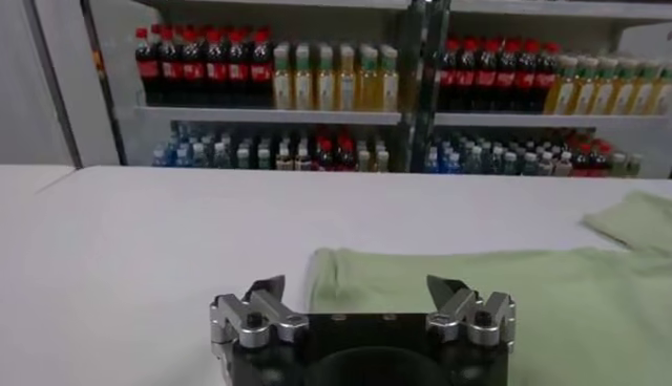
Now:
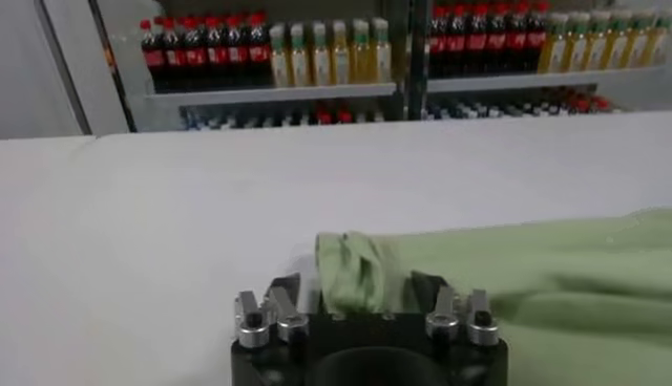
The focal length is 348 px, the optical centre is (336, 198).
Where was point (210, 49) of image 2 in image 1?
[209, 64]
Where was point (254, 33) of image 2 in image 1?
[257, 51]
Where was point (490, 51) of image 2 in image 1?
[499, 89]
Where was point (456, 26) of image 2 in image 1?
[466, 61]
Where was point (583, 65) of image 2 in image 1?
[588, 109]
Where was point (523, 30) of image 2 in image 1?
[532, 70]
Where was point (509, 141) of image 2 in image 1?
[549, 207]
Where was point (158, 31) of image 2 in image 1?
[154, 41]
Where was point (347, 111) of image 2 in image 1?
[348, 137]
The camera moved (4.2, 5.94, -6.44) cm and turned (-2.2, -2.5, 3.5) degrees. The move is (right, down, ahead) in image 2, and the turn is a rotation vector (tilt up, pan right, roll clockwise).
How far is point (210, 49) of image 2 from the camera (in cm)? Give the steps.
Match in image 1: (209, 64)
Lens distortion: small
Without the rotation = (209, 64) rotated by (2.2, 2.5, -3.5) degrees = (216, 58)
Disparity in y = 58 - 49 = 9 px, too small to triangulate
Depth by eye ≈ 117.9 cm
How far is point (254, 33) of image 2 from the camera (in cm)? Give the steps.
Match in image 1: (257, 51)
Lens distortion: small
Without the rotation = (257, 51) rotated by (2.2, 2.5, -3.5) degrees = (262, 41)
Disparity in x = 262 - 254 = 8 px, too small to triangulate
Depth by eye ≈ 117.0 cm
